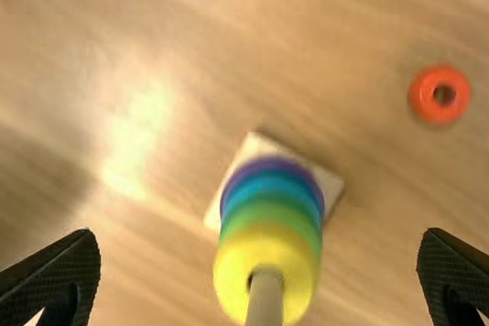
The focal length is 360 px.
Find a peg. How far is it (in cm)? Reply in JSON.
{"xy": [266, 300], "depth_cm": 13.8}
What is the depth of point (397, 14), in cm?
28.3
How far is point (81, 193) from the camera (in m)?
0.306
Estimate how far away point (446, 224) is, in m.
0.292
